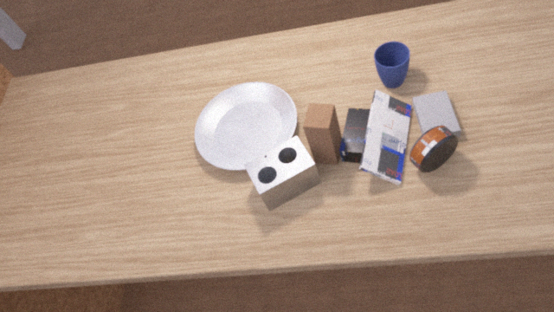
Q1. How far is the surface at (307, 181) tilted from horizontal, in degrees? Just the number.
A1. 90

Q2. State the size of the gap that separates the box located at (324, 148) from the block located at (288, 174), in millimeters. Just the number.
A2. 10

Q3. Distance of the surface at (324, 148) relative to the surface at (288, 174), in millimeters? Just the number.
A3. 85

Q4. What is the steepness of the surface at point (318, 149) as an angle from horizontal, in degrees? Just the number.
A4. 90

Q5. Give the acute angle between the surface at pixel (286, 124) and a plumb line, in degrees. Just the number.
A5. 60

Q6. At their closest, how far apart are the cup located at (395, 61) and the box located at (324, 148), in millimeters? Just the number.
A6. 143

